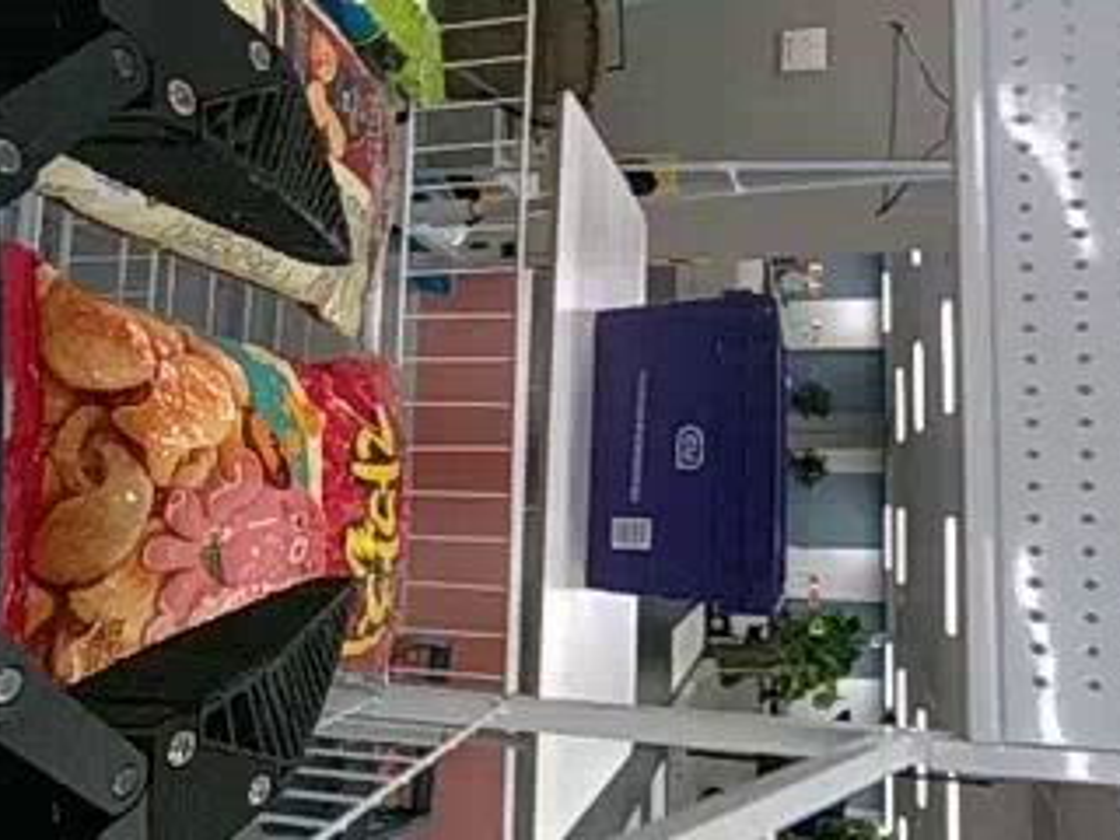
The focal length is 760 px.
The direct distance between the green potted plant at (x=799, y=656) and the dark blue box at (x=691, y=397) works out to 7934 millimeters.
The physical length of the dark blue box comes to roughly 498 millimeters.
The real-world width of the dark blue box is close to 326 millimeters.
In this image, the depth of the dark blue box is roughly 1298 millimeters.
